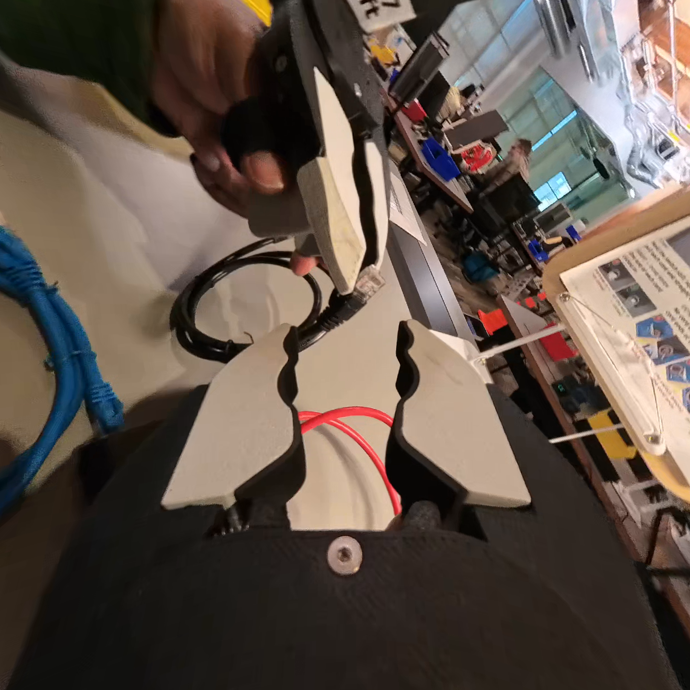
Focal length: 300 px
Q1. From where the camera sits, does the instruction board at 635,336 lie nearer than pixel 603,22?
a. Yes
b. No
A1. a

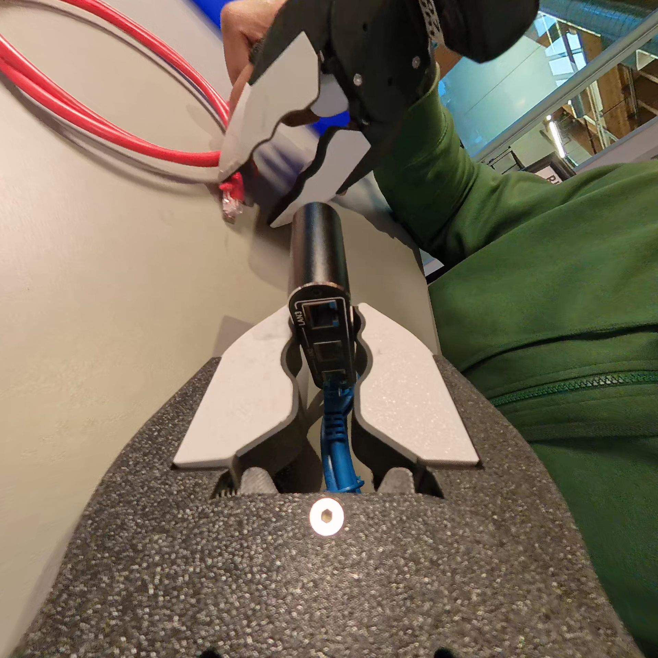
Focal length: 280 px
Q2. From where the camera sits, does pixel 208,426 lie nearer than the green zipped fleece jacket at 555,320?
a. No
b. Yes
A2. b

